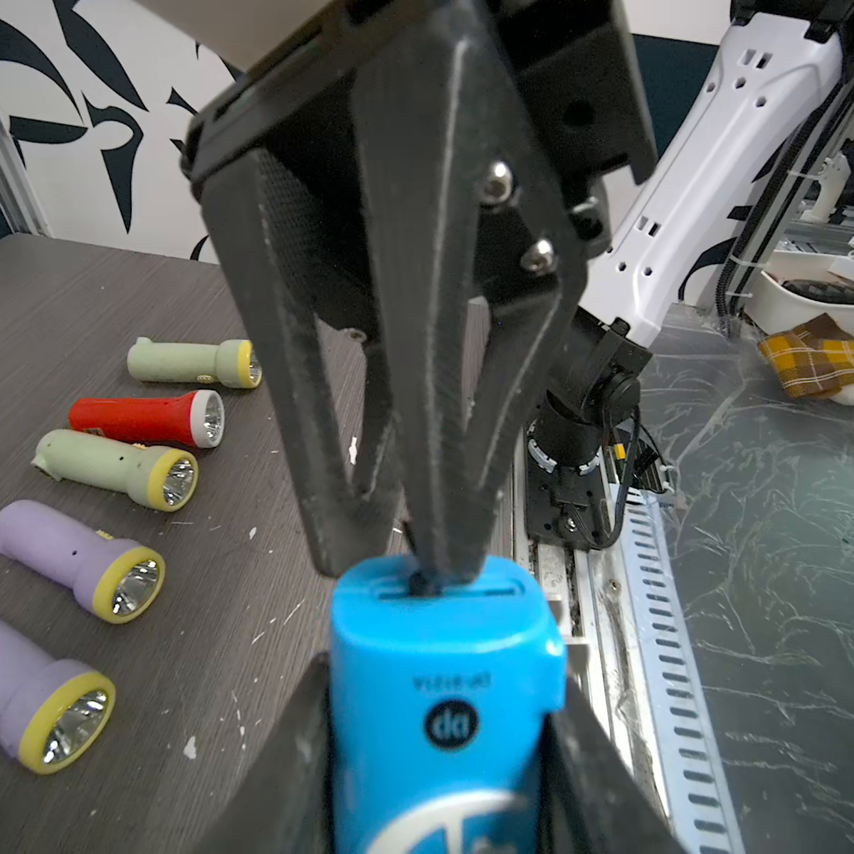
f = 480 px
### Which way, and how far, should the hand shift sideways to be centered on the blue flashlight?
0.2 cm right.

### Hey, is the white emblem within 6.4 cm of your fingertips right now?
Yes.

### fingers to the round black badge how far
2.9 cm.

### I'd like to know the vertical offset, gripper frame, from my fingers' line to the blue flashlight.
2.8 cm up.

